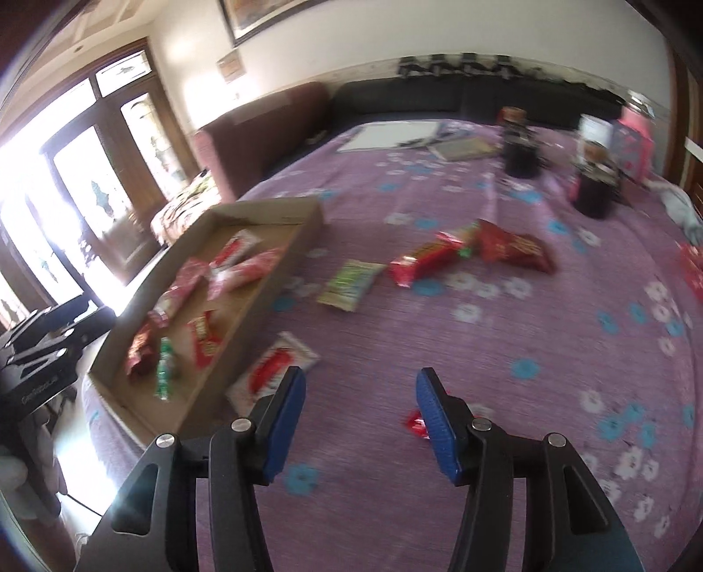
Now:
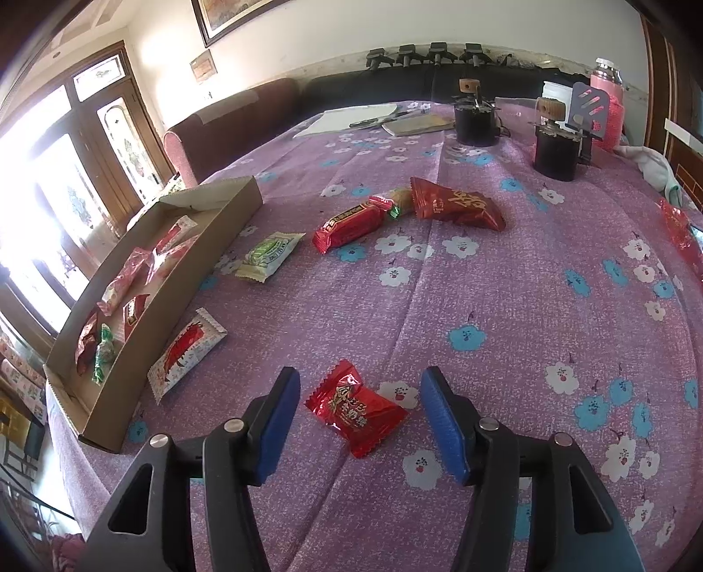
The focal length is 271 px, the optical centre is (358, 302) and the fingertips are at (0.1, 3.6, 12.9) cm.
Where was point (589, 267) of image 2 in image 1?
[617, 309]
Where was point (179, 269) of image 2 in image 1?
[263, 292]
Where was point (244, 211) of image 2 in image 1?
[311, 232]
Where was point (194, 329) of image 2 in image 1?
[281, 352]
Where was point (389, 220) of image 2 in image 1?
[458, 258]
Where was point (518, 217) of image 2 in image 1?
[563, 260]
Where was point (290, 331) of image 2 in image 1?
[381, 359]
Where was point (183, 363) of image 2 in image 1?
[273, 385]
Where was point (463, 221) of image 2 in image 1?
[519, 264]
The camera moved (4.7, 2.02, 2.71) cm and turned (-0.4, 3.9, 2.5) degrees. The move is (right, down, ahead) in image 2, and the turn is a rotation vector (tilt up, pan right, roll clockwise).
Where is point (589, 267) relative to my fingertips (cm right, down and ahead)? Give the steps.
Same point in image 1: (617, 309)
Lens distortion: too large to triangulate
Estimated depth ~ 14.3 cm
Right of the camera ~ 16.9 cm
Down from the camera ~ -2.6 cm
Offset = (right, down, depth) - fingertips = (16.9, -2.6, 14.3) - (0.1, 3.6, 12.9) = (16.8, -6.2, 1.4) cm
Between the fingers? no
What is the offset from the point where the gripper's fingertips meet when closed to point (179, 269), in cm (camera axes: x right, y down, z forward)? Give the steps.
Same point in image 1: (263, 292)
Lens distortion: too large to triangulate
Estimated depth ~ 18.1 cm
Right of the camera ~ -14.2 cm
Down from the camera ~ -2.6 cm
Offset = (right, down, depth) - fingertips = (-14.2, -2.6, 18.1) - (0.1, 3.6, 12.9) = (-14.3, -6.2, 5.2) cm
Between the fingers? no
